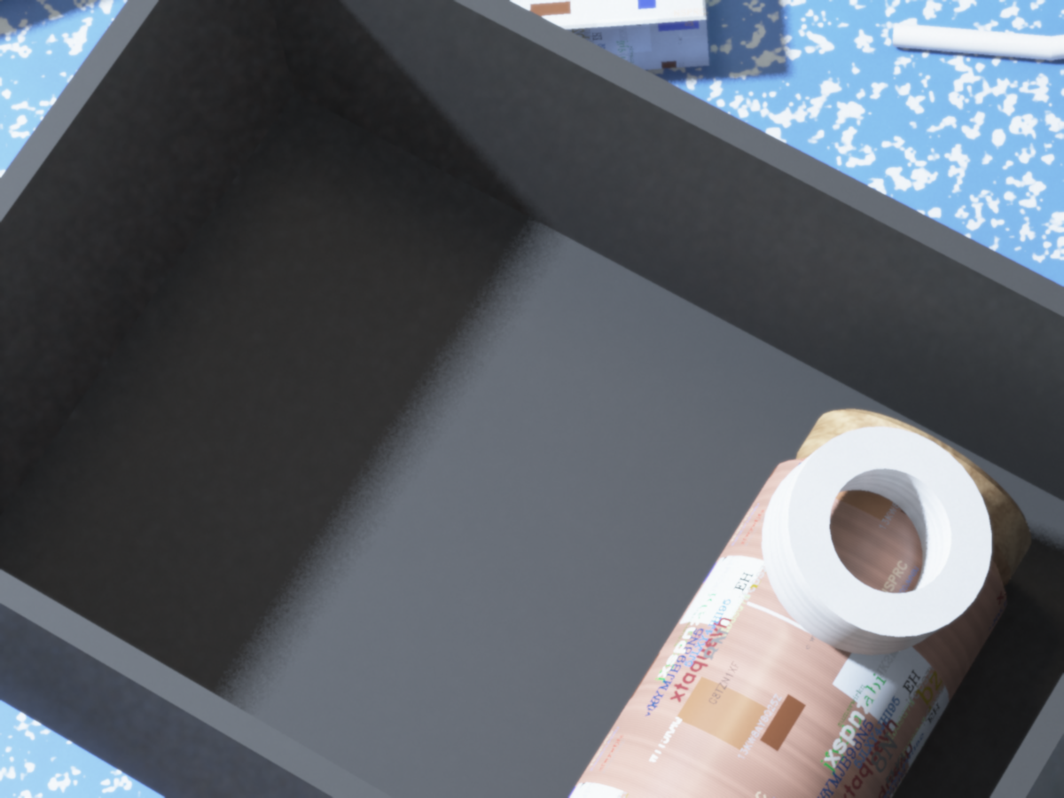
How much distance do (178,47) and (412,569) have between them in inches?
6.10

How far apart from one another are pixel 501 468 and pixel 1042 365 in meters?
0.165

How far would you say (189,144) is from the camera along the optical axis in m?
1.090

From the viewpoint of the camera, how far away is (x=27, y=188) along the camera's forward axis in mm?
1008

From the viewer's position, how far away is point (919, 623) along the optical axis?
0.977 m

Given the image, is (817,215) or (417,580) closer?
(817,215)

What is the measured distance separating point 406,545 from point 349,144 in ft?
0.403

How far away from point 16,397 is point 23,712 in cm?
8.5

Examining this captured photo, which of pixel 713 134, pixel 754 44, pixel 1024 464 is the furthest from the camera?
pixel 754 44

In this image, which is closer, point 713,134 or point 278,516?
point 713,134

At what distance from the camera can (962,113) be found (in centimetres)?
112.9

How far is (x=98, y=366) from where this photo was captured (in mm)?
1111

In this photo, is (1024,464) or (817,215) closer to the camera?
(817,215)

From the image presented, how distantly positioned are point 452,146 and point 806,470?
0.179 m

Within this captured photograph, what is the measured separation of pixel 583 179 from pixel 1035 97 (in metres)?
0.142

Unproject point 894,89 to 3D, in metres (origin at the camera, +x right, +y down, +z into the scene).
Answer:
(0.103, -0.088, 1.133)

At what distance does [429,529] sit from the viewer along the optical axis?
1089mm

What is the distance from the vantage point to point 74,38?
115.8 cm

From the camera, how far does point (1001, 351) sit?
1.014m

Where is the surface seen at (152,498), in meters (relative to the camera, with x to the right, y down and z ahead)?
(-0.104, 0.027, 1.098)

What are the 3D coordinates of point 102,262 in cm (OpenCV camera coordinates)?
(-11.6, -3.7, 107.6)

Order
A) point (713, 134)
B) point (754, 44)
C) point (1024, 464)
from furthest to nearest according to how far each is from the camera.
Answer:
point (754, 44)
point (1024, 464)
point (713, 134)

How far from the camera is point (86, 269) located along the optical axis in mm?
1068
